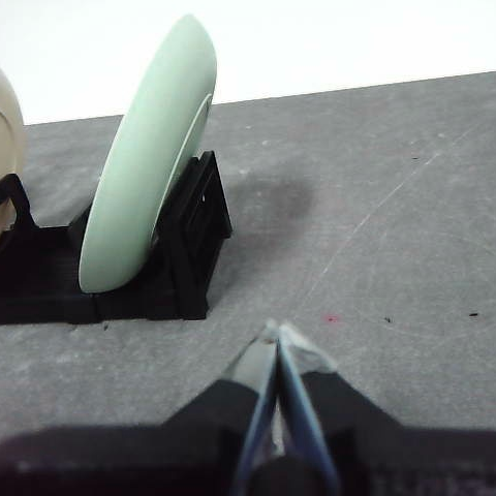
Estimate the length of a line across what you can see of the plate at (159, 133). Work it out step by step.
Physical size ≈ 17.6 cm
Opposite edges: (87, 291), (206, 32)
Size in the image = sqrt((206 - 87)^2 + (291 - 32)^2) = 285 px
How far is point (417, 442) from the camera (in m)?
0.06
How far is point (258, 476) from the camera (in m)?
0.08
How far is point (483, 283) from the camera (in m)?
0.31
